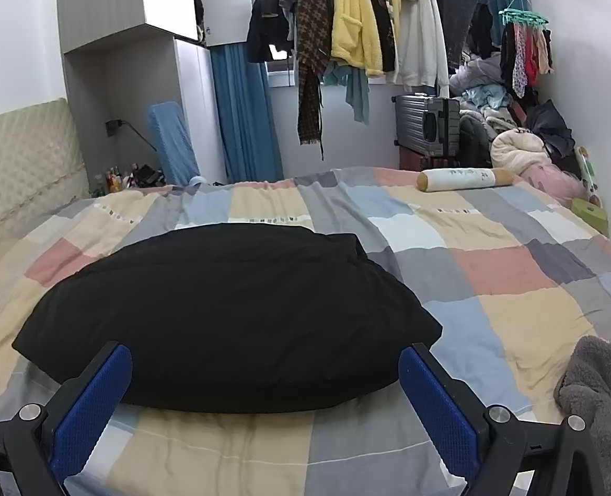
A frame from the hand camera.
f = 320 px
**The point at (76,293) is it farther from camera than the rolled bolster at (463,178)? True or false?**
false

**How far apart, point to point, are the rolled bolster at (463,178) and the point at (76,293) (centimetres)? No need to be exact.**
111 centimetres

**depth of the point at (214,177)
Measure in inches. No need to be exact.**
80 inches

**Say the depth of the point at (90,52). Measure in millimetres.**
1116 millimetres

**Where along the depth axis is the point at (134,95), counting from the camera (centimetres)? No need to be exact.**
140 centimetres

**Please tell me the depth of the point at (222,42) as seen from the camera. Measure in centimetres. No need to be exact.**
187 centimetres

